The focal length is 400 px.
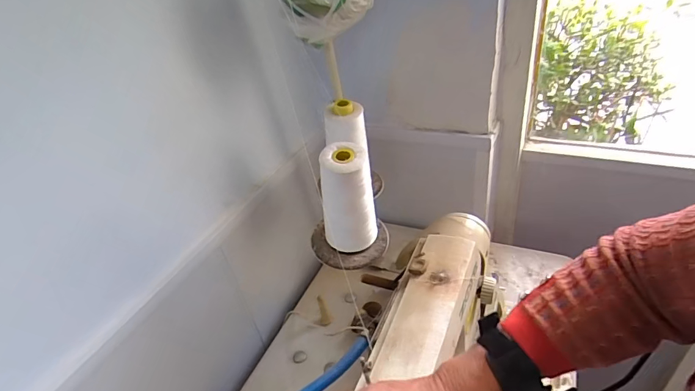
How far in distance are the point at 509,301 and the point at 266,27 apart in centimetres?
67.0

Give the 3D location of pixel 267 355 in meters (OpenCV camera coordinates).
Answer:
(-0.153, 0.305, 0.757)

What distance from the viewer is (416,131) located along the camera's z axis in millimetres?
828

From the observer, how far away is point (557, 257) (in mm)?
823

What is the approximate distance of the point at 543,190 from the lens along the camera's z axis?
2.929 feet

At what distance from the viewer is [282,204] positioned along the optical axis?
0.800 meters

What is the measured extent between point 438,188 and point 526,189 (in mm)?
196

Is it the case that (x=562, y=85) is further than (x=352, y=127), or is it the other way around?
(x=562, y=85)

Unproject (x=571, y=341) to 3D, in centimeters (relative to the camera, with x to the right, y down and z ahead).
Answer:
(18.9, 12.3, 33.5)

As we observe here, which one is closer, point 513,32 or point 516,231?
point 513,32

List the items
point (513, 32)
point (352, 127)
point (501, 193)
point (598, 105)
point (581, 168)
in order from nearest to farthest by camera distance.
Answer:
point (352, 127) < point (513, 32) < point (581, 168) < point (501, 193) < point (598, 105)

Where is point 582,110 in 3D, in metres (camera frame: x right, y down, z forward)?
(1.001, -0.363, 1.696)

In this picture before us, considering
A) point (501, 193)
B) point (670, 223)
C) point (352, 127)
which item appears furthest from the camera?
point (501, 193)

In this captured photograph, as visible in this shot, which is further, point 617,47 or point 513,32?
point 617,47

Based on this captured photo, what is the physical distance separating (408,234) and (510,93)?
375mm

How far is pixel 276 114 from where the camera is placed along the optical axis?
30.63 inches

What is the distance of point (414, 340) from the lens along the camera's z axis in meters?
0.483

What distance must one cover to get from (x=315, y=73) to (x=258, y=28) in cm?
12.5

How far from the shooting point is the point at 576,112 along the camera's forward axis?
1699 millimetres

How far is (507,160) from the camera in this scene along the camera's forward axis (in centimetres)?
88.4

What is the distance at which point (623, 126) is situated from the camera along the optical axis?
146.2 centimetres

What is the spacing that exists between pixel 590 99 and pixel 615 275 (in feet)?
5.410

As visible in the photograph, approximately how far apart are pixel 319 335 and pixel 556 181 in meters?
0.602
